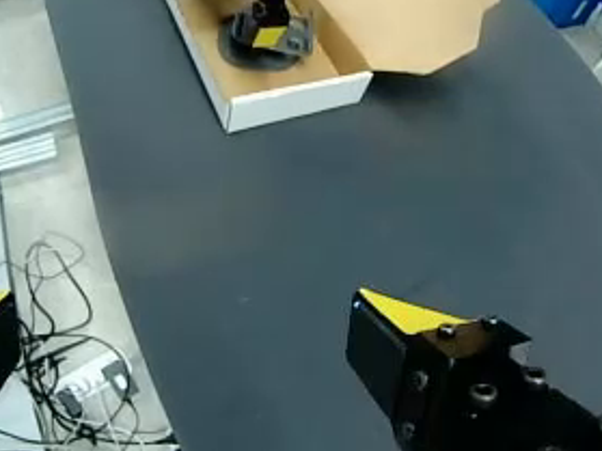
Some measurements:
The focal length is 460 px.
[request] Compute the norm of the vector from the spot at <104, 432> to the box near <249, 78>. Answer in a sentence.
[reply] The vector from the spot at <104, 432> to the box near <249, 78> has a length of 84.3cm.
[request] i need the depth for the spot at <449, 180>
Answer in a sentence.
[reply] The depth at the spot at <449, 180> is 41.7cm.
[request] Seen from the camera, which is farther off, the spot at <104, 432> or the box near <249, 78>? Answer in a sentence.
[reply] As for the spot at <104, 432> and the box near <249, 78>, the farther away is the spot at <104, 432>.
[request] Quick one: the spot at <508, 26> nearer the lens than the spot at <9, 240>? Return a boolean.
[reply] True
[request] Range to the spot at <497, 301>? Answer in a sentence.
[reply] The distance between the lens and the spot at <497, 301> is 37.7cm.
